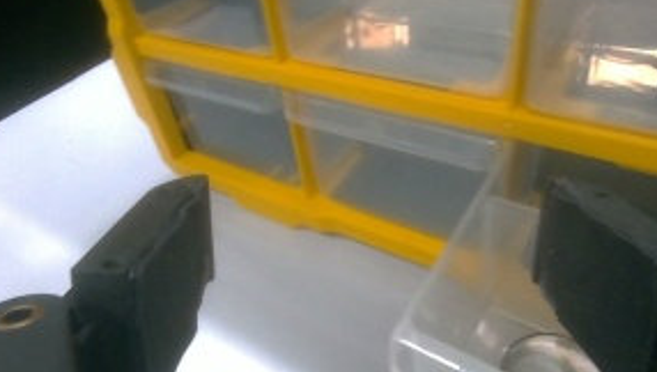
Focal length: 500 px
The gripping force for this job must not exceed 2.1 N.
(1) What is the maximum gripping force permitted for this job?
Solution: 2.1 N
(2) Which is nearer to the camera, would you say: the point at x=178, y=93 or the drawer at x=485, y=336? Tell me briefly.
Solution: Looks like the drawer at x=485, y=336.
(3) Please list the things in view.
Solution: Yellow organizer, clear drawers, round shiny object, dark gripper fingers
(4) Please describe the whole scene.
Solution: A yellow organizer with transparent drawers stands on a pale surface, and a drawer at the lower right is pulled out with a round, shiny object inside it. Two dark gripper fingers appear at the left and right of the view. The image is somewhat blurry, and the upper left corner is dark.
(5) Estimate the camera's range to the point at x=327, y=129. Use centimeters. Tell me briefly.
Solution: About 25.7 centimeters from the camera.
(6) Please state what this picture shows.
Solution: The picture shows a yellow-framed organizer with clear drawers, one of which is pulled open, seen between two dark gripper fingers.
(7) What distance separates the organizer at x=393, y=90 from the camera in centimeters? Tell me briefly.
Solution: Approximately 22.5 centimeters.
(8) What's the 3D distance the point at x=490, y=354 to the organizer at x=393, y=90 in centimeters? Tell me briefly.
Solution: Estimated: 13.8 centimeters.
